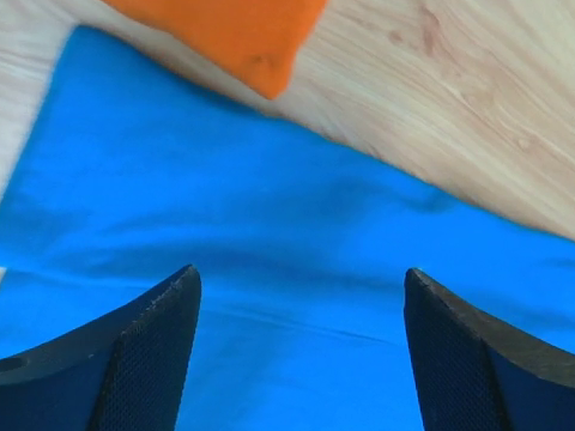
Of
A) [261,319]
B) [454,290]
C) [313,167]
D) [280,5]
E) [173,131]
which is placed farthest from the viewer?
[454,290]

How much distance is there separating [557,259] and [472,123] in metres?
0.133

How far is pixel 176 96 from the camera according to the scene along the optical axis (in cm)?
22.3

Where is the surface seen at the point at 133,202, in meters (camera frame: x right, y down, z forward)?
(-0.076, -0.006, 0.234)

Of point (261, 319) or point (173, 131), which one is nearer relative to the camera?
point (173, 131)

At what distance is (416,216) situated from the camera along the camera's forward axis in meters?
0.286

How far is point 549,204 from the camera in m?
0.318

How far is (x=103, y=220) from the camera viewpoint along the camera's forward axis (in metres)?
0.233

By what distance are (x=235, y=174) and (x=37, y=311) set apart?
12.2 centimetres

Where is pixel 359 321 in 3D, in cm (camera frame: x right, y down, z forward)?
(4.7, 6.8, 30.0)

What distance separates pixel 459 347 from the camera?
0.095m

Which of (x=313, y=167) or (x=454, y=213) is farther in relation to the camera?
(x=454, y=213)

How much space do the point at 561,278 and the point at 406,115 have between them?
187mm

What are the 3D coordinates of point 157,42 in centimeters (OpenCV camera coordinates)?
(-5.9, -7.9, 21.6)

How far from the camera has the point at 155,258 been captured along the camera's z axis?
0.808ft

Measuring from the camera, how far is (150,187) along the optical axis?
0.234 m

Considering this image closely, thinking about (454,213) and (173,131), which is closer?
(173,131)

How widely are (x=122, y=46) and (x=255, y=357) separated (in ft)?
0.617

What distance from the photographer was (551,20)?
27.1cm

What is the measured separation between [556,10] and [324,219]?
0.609 ft

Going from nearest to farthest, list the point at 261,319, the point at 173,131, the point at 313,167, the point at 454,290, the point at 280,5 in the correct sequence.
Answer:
the point at 280,5, the point at 173,131, the point at 313,167, the point at 261,319, the point at 454,290

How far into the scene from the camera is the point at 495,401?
0.252 ft

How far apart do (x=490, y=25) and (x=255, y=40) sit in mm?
149
